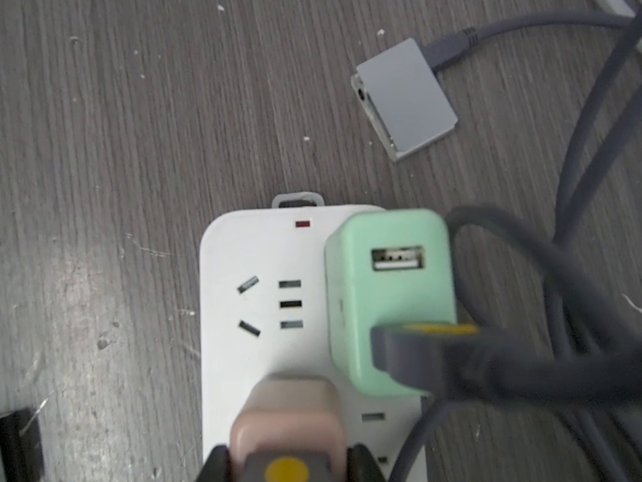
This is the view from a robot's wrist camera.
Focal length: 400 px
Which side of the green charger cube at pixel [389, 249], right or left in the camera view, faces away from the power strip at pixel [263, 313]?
right

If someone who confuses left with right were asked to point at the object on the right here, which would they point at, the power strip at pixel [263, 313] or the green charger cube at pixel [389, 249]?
the power strip

